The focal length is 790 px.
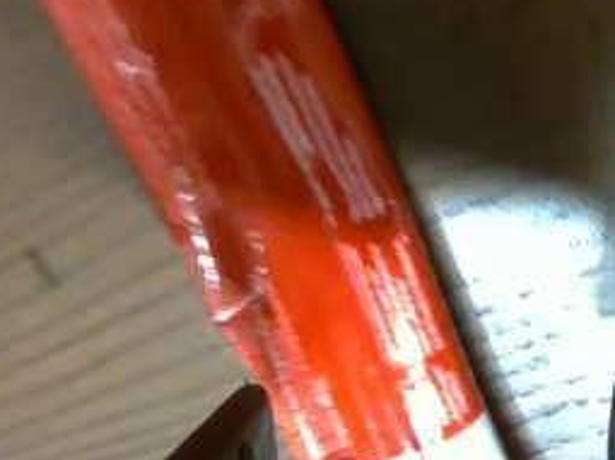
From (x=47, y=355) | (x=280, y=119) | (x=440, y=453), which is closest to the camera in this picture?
(x=280, y=119)

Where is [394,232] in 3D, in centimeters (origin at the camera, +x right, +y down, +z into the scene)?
(1.1, 0.0, 10.0)

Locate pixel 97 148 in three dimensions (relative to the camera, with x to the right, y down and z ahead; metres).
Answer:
(-0.028, -0.011, 0.111)

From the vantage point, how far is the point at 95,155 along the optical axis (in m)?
0.11

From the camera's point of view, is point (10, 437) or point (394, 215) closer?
point (394, 215)

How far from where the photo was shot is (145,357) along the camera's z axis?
13.0 centimetres

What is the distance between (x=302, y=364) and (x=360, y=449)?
0.053 feet

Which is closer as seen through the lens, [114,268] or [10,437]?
[114,268]

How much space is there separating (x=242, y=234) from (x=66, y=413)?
0.205 feet

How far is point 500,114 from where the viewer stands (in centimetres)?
9.3

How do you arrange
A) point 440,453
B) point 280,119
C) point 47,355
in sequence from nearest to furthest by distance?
point 280,119, point 440,453, point 47,355

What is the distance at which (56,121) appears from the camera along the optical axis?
111mm

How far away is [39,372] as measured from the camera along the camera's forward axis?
0.14 metres

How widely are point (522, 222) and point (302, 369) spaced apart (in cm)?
3.4

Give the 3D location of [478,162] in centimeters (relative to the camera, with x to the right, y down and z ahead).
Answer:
(2.2, -0.9, 9.7)

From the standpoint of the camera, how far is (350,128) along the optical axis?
0.09 metres

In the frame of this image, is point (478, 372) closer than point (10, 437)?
Yes

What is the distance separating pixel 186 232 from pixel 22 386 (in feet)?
0.20

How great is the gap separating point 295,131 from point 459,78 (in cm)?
2.1

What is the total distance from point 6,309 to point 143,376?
24mm

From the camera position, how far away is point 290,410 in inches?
4.21

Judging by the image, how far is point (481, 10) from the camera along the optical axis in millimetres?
87

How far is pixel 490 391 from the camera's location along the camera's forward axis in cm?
11.5
